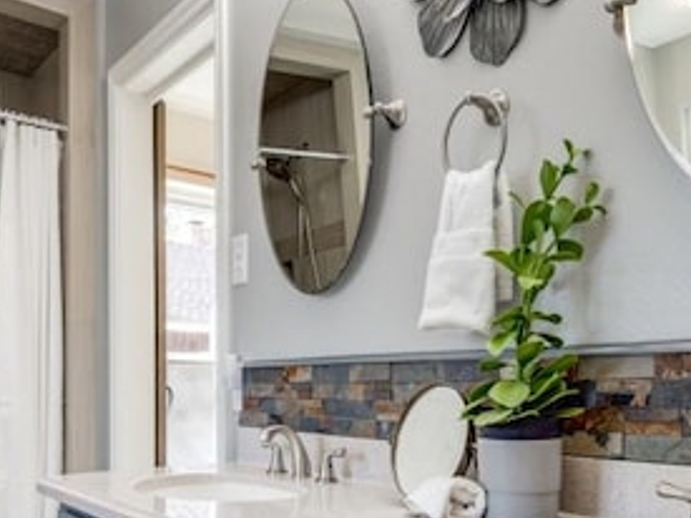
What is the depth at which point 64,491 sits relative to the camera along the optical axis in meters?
1.44

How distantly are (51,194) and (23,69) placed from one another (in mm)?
992

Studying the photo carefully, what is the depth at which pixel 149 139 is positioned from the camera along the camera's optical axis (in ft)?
9.34

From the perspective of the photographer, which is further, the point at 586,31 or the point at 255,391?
the point at 255,391

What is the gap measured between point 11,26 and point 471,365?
8.31ft

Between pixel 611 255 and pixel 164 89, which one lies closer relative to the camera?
pixel 611 255

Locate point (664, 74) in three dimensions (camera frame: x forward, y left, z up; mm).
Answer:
(1073, -457, 254)

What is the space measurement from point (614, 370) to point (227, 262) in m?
1.27

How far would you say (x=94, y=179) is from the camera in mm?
2887

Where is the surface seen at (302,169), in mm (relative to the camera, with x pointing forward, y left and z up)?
(1813, 100, 201)

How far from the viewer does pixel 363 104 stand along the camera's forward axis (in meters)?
1.65

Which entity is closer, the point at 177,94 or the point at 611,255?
the point at 611,255

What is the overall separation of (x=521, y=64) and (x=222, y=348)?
1.15m

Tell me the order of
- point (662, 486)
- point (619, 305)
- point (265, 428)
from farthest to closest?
point (265, 428), point (619, 305), point (662, 486)

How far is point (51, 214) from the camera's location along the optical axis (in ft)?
9.01

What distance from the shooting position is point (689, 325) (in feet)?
3.25

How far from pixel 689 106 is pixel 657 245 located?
19 centimetres

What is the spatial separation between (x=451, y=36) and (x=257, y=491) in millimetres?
1010

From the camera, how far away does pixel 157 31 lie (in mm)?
2548

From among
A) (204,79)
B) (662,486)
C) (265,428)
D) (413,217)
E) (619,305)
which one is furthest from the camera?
(204,79)

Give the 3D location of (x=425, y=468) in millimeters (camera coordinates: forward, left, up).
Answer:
(1286, -149, -390)

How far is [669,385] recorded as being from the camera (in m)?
1.00

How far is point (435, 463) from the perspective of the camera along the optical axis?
1272mm
